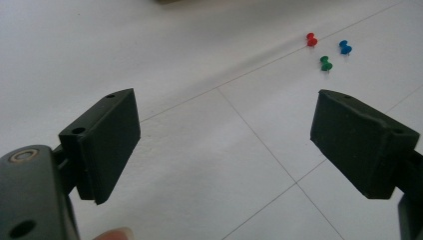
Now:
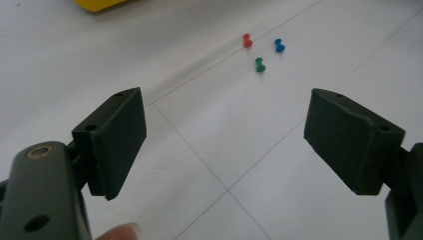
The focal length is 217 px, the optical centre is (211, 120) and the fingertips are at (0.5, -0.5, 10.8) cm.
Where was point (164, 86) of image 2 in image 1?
[227, 73]
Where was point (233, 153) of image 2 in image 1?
[300, 146]
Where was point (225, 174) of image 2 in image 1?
[292, 165]
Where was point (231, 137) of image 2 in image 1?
[298, 129]
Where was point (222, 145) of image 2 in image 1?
[288, 136]
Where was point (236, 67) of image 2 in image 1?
[300, 64]
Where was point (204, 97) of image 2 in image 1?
[268, 88]
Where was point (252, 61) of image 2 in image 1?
[316, 59]
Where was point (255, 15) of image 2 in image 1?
[319, 17]
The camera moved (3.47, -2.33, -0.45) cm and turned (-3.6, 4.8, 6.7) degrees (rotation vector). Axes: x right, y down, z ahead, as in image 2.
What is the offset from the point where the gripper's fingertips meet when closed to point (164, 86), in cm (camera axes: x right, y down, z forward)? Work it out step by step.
In image 1: (227, 73)
Lens distortion: small
With the camera's turn undone = (227, 73) rotated by (3.6, -4.8, -6.7) degrees = (202, 58)
Shift in x = 202 - 164 = 38 px
Pixels from centre = 202 - 211 = -9 px
Depth = (focal length * move right - pixels from centre * move ahead) / shift = (217 * 3.47 - (-9) * (-0.45)) / 38 = (752.99 - 4.05) / 38 = 748.94 / 38 = 19.7 cm
Right of the camera = (x - centre x) * depth / focal length = (164 - 211) * 19.7 / 217 = -4.3 cm
Down from the camera = (y - centre y) * depth / focal length = (86 - 120) * 19.7 / 217 = -3.1 cm
Offset = (right, down, depth) - fingertips = (-4.3, -3.1, 19.7) - (0.5, -0.5, 10.8) = (-4.8, -2.6, 8.9) cm
Would the fingertips close on that exact spot? no
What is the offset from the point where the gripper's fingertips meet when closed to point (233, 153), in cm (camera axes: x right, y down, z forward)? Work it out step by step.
In image 1: (300, 146)
Lens distortion: small
With the camera's turn undone = (300, 146) rotated by (3.6, -4.8, -6.7) degrees = (281, 123)
Shift in x = 281 - 233 = 48 px
Pixels from centre = 281 - 211 = 70 px
Depth = (focal length * move right - pixels from centre * move ahead) / shift = (217 * 3.47 - 70 * (-0.45)) / 48 = (752.99 - (-31.5)) / 48 = 784.49 / 48 = 16.3 cm
Right of the camera = (x - centre x) * depth / focal length = (233 - 211) * 16.3 / 217 = 1.7 cm
Down from the camera = (y - centre y) * depth / focal length = (153 - 120) * 16.3 / 217 = 2.5 cm
Offset = (right, down, depth) - fingertips = (1.7, 2.5, 16.3) - (0.5, -0.5, 10.8) = (1.2, 3.0, 5.5) cm
Would the fingertips close on that exact spot? no
